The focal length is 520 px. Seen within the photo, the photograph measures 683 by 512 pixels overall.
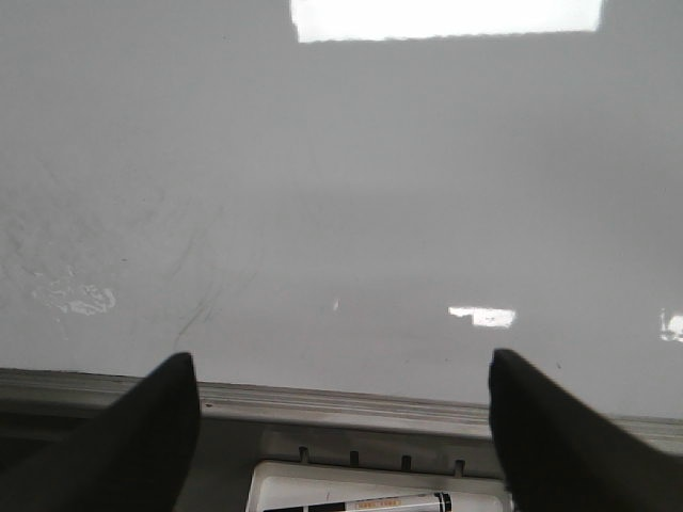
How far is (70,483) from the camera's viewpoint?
0.068 metres

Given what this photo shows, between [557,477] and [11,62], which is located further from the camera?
[11,62]

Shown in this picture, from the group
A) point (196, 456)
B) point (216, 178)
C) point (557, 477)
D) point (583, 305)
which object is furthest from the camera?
point (196, 456)

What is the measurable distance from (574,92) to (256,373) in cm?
23.4

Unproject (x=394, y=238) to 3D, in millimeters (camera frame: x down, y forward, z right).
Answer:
(-4, 293, 27)

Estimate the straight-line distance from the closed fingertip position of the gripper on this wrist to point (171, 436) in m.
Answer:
0.038

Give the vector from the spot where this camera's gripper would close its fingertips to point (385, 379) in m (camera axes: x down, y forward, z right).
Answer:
(0.043, 0.174, 0.022)

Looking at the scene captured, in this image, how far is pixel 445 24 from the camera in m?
0.292

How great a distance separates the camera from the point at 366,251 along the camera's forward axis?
29.4cm

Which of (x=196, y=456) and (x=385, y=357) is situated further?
(x=196, y=456)

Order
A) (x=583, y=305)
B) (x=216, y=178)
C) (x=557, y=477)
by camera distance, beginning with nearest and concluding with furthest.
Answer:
1. (x=557, y=477)
2. (x=583, y=305)
3. (x=216, y=178)

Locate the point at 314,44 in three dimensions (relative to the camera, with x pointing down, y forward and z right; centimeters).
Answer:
(-11.5, 30.1, -1.8)

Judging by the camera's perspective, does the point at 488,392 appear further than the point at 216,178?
No

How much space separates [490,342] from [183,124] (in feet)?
0.707

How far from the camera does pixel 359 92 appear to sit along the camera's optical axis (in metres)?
0.297

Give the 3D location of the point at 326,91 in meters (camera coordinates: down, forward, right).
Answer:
(-0.088, 0.300, -0.011)

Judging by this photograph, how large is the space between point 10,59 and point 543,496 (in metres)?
0.367

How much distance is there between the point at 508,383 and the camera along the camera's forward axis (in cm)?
10.4

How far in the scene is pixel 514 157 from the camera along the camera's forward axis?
0.286 metres

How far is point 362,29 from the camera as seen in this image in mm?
298

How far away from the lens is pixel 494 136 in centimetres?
28.8

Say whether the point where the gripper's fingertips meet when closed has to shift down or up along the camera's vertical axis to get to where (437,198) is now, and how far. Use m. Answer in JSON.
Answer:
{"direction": "up", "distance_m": 0.057}

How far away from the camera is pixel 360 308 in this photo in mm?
294

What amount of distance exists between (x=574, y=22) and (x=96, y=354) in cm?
32.8

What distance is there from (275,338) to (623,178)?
20.8cm

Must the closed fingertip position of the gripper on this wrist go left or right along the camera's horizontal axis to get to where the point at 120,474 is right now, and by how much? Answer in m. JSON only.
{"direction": "left", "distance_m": 0.034}

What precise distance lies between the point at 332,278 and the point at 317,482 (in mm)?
203
